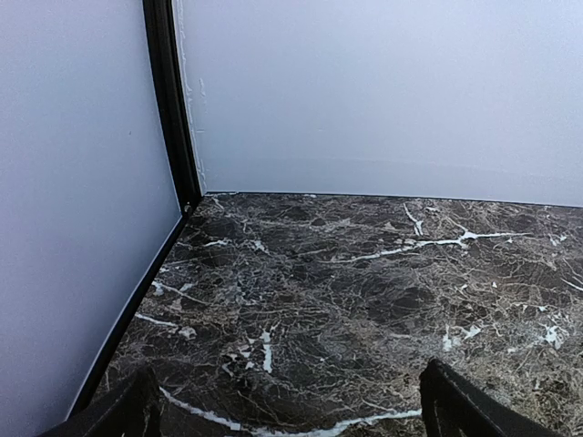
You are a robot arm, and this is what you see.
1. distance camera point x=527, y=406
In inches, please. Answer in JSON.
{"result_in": 6.1}
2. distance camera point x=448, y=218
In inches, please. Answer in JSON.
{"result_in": 14.5}
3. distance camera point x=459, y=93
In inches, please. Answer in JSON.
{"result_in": 13.9}
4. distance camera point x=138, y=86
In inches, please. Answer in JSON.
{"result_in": 13.0}
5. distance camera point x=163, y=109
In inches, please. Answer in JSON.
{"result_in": 15.3}
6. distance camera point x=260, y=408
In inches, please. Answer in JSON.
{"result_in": 7.5}
